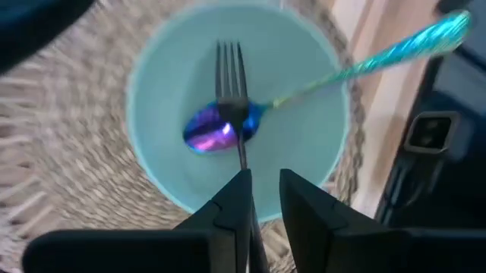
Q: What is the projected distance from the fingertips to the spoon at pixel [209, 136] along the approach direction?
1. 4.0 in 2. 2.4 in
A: 1. 4.0 in
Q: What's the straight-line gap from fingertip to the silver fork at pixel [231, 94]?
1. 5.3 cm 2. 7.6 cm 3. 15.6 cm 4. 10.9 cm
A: 4. 10.9 cm
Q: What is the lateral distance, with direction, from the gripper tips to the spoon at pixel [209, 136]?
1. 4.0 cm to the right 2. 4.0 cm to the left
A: 2. 4.0 cm to the left
